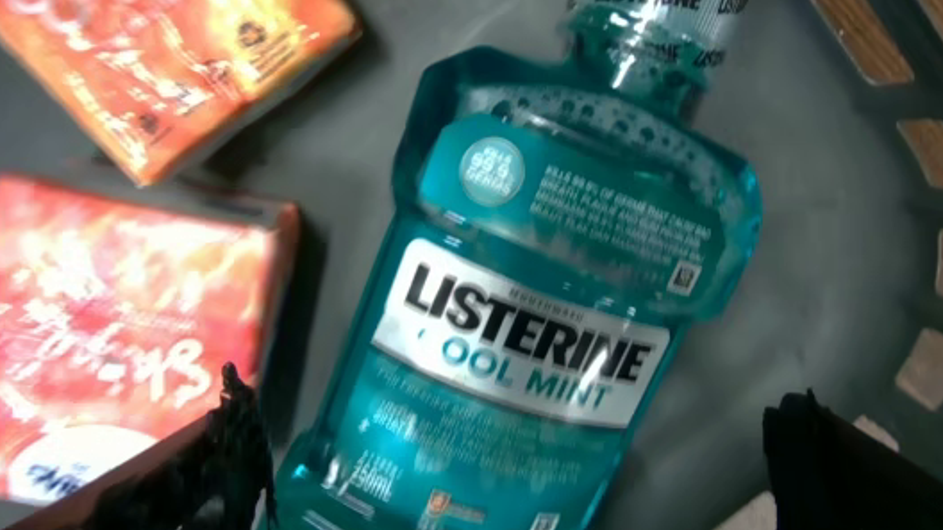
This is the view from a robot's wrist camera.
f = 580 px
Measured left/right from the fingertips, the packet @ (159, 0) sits 6.3 centimetres to the left.
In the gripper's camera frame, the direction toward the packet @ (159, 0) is up.
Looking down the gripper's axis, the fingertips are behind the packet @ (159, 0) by 3.7 centimetres.
